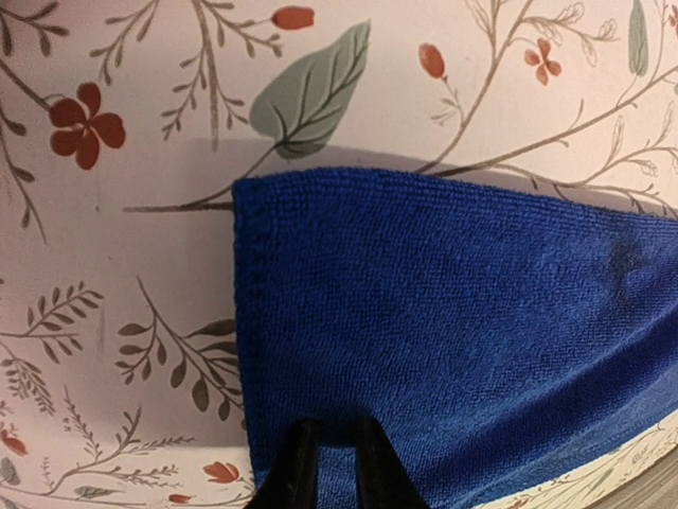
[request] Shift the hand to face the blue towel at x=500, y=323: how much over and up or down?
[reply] 1.8 in right, 1.1 in up.
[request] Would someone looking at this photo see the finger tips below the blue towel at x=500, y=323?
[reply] Yes.
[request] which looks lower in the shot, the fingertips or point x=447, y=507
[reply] Point x=447, y=507.
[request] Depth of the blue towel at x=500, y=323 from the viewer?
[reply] 3.7 in.
